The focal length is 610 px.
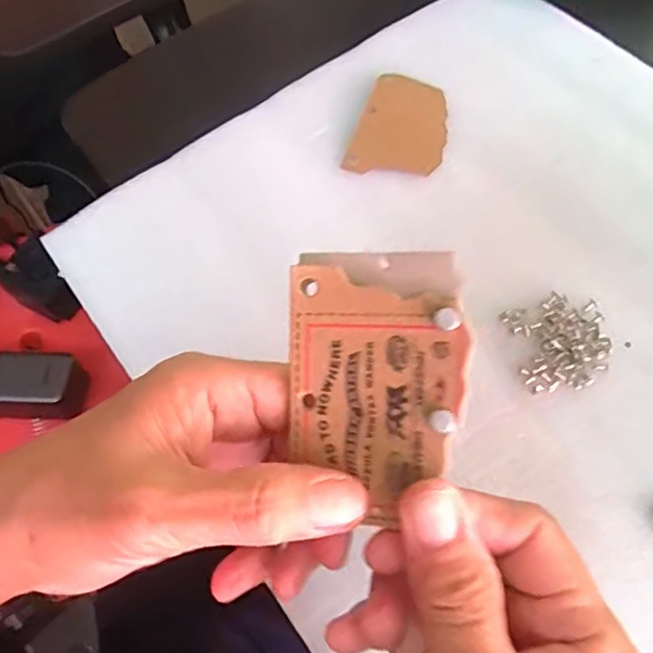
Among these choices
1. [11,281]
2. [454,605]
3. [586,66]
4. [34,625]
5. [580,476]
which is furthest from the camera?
[11,281]

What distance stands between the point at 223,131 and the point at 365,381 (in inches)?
9.84

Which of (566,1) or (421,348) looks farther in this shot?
(566,1)

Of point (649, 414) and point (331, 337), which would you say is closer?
point (331, 337)

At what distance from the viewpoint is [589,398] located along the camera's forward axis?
0.293m

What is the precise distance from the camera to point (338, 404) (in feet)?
0.625

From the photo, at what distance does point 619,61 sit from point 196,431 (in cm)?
38.4

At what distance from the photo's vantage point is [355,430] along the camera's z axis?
0.189 m

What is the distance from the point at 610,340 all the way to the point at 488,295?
0.064 metres

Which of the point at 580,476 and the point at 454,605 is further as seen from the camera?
the point at 580,476

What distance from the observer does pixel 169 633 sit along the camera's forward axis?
0.349 m

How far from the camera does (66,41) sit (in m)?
0.716

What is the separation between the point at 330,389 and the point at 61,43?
2.321 feet

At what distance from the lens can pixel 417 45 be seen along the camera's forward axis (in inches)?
16.09

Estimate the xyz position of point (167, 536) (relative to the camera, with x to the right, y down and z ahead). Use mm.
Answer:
(-44, 58, 168)

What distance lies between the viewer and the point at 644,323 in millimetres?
309

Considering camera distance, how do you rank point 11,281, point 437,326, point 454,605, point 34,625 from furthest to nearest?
point 11,281 > point 34,625 > point 437,326 > point 454,605

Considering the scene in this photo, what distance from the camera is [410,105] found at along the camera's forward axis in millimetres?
379

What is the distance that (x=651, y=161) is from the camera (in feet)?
1.191

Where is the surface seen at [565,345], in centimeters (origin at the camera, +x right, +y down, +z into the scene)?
(12.0, 1.0, 30.4)

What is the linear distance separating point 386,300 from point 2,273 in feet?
1.963

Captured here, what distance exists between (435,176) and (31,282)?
490 mm

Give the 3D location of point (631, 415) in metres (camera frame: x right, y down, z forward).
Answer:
(0.144, 0.042, 0.287)
